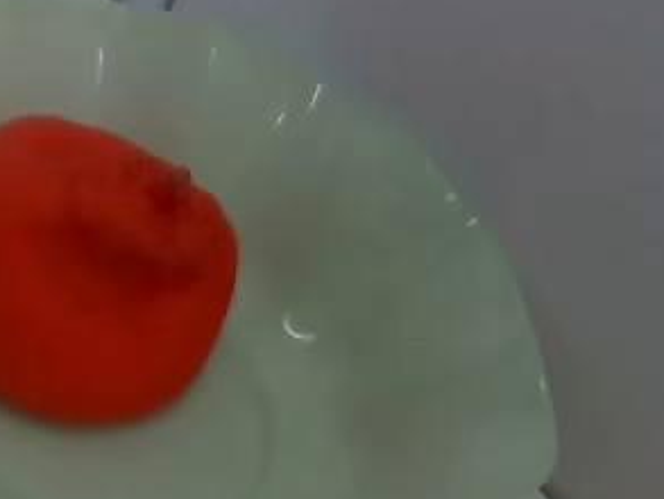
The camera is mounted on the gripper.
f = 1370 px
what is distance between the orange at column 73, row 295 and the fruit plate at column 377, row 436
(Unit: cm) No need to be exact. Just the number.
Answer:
10
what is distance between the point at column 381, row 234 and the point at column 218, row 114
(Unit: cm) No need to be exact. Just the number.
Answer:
6
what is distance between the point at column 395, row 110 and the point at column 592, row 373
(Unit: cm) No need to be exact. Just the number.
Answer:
10
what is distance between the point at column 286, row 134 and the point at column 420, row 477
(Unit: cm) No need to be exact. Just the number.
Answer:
12
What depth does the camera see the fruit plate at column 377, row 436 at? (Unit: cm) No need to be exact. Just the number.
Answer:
40
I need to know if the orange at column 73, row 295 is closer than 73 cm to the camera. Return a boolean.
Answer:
true
